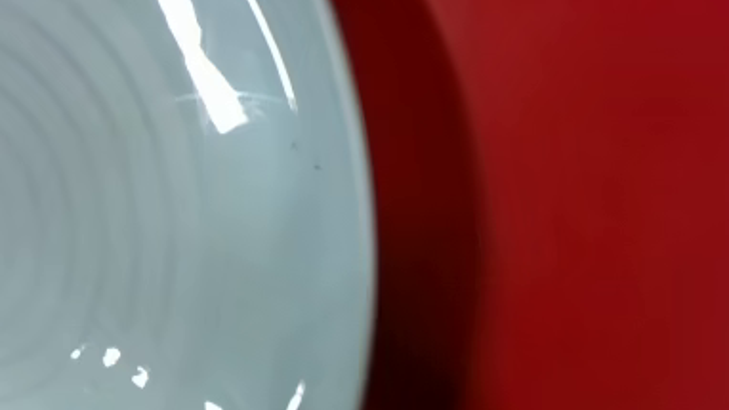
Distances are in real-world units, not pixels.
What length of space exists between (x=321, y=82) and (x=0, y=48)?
0.064 m

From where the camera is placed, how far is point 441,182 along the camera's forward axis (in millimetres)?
96

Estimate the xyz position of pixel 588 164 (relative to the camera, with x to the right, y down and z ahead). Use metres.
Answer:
(0.032, -0.006, 0.090)

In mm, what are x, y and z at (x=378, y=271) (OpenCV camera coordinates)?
(2, 11, 99)

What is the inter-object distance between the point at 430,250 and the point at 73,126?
6.7 cm

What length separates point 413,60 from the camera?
0.313 feet

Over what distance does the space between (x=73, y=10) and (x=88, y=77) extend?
0.038ft

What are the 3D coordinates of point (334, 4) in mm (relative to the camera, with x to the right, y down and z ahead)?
(-5, -31, 96)

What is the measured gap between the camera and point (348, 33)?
0.317ft

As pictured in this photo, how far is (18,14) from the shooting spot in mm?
112

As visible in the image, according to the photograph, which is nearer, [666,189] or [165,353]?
[666,189]

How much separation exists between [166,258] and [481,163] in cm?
5.6

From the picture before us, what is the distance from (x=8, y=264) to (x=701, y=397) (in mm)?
123

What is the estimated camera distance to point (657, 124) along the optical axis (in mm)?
87

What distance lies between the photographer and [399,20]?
0.095m

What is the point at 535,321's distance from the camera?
0.094 meters

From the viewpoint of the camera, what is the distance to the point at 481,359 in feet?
0.319

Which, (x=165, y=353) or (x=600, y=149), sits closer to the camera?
(x=600, y=149)

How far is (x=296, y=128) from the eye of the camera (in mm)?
98

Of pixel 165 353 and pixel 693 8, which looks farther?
pixel 165 353
